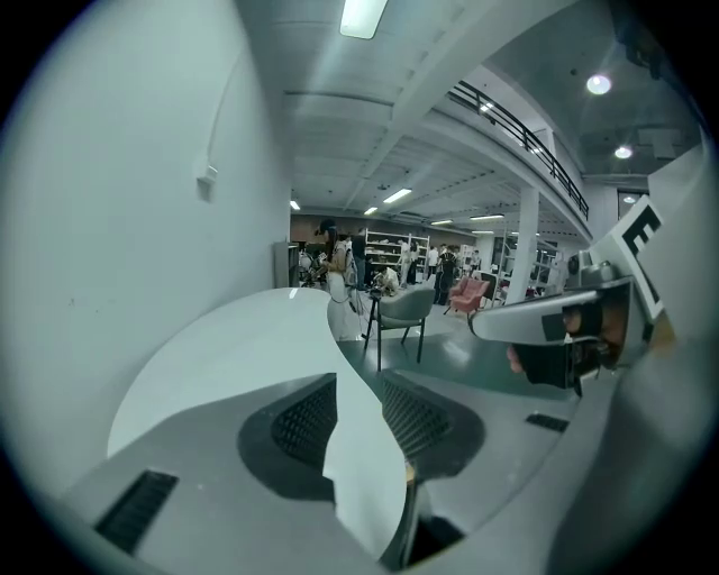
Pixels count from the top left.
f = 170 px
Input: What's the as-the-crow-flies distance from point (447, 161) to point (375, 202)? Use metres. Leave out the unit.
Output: 2.44
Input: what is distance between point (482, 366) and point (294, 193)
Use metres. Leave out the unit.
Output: 5.36
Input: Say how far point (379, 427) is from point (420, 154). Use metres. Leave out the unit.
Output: 3.29
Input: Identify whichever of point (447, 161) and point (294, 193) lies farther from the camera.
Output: point (294, 193)
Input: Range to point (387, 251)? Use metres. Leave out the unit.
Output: 4.55
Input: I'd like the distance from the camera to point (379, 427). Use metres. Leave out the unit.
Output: 0.25
